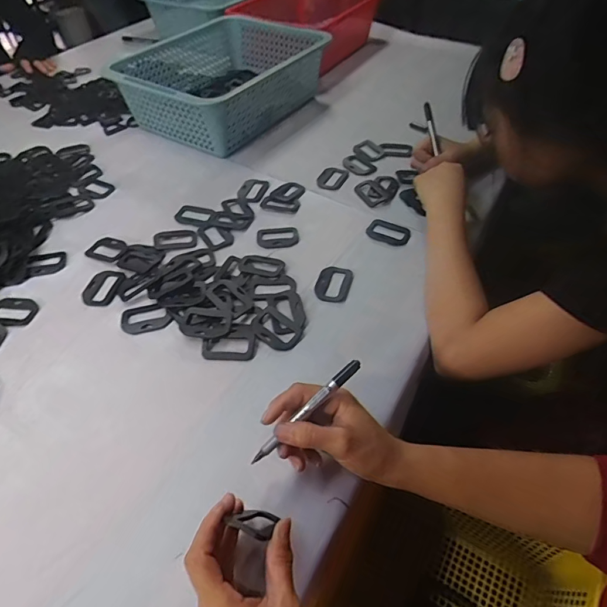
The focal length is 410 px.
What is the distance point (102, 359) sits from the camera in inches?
18.92

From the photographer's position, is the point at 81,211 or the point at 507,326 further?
the point at 81,211

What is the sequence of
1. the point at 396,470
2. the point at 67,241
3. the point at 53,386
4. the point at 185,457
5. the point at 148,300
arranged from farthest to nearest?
the point at 67,241, the point at 148,300, the point at 53,386, the point at 185,457, the point at 396,470

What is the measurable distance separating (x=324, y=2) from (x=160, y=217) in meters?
0.882

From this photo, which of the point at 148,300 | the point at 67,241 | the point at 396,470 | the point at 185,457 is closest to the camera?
the point at 396,470

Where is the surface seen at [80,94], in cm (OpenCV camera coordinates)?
(-49.7, -46.7, 92.4)

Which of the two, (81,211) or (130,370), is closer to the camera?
(130,370)

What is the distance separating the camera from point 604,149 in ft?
1.424

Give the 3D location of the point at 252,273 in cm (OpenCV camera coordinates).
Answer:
(-6.9, -4.0, 56.2)

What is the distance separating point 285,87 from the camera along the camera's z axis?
0.811 meters

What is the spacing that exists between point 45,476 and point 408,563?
1.303ft

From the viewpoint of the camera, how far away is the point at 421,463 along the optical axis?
1.163 feet

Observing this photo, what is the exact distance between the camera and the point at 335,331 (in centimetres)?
49.5

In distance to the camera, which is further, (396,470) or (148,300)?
(148,300)

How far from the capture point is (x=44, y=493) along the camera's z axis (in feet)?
1.279

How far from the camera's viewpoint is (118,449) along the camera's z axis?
0.414m

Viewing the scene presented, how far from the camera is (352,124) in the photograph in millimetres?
895

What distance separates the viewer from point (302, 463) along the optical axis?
0.361m

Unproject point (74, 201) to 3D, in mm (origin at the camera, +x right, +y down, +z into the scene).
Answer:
(-376, -168, 681)

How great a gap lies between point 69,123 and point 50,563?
817 millimetres

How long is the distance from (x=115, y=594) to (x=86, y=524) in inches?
2.65

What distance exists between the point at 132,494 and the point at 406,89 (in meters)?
0.901

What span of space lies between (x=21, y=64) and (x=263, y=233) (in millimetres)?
897
